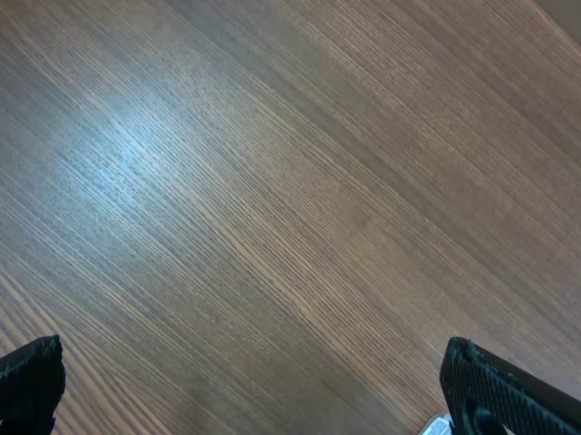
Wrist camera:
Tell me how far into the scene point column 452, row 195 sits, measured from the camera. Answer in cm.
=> 35.1 cm
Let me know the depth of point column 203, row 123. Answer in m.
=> 0.309 m
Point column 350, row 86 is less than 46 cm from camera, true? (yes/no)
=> yes
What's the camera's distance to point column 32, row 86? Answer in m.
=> 0.281 m
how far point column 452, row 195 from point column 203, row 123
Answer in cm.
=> 21.9 cm
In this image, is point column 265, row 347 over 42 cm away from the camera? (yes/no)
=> no
